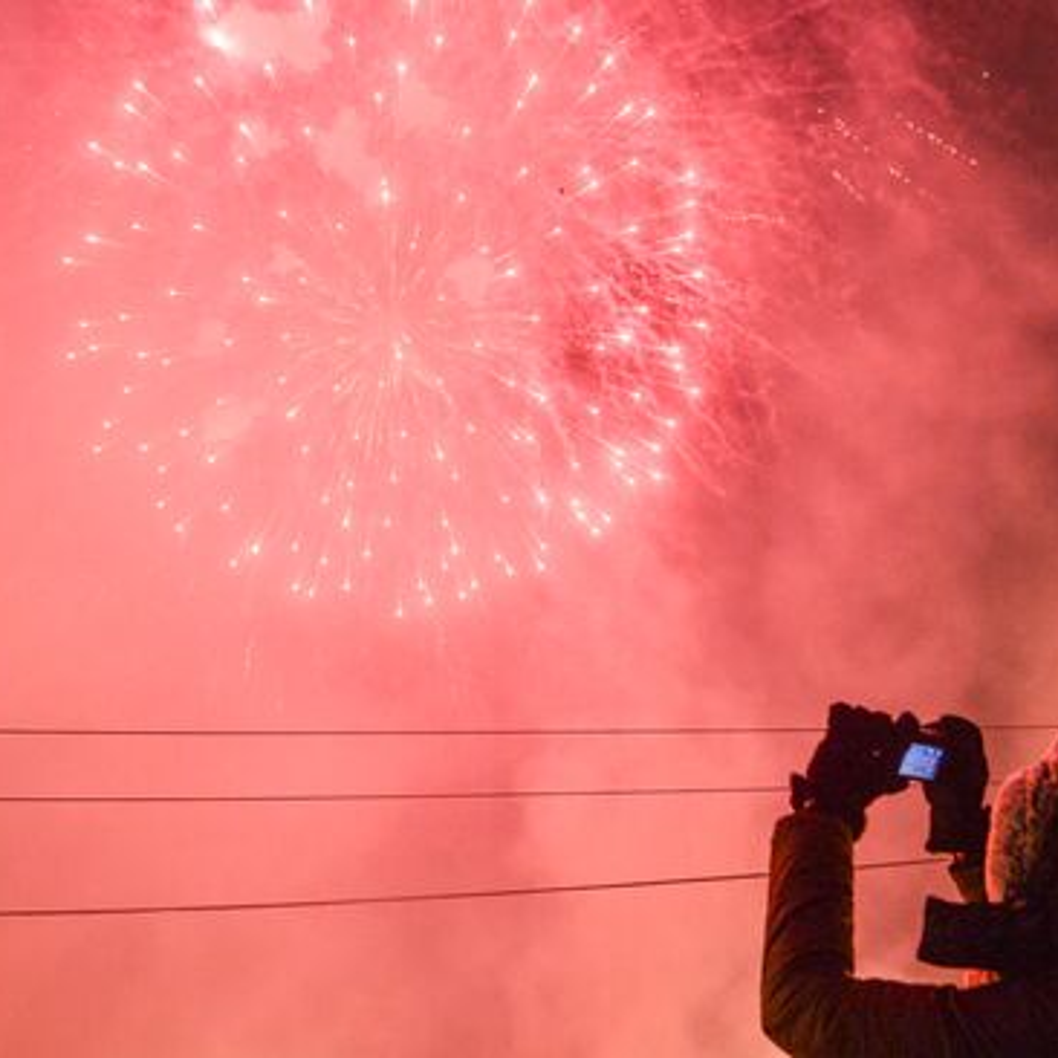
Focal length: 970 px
In camera coordinates, the glove at <958, 790> has a depth of 104.8 centimetres.
